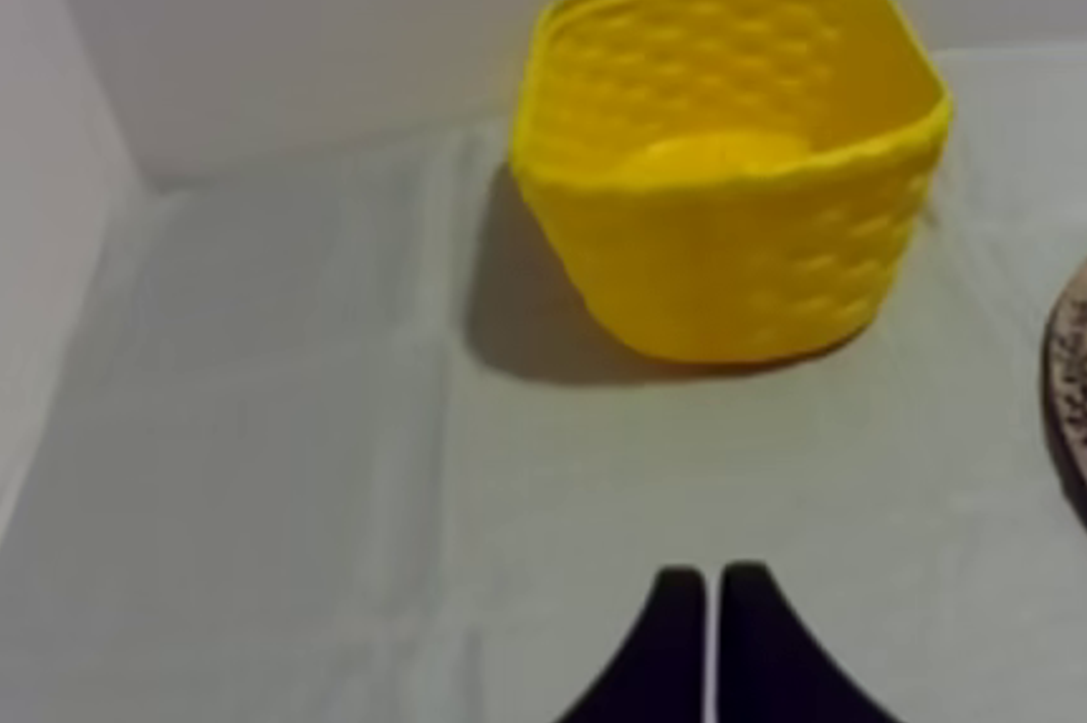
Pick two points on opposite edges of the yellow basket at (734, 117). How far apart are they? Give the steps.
True span ≈ 17.5 cm
Opposite edges: (511, 163), (936, 163)
Span in pixels = 936 − 511 = 425 px
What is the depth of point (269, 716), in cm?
34.2
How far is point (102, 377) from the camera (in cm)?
50.4
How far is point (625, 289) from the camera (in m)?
0.418
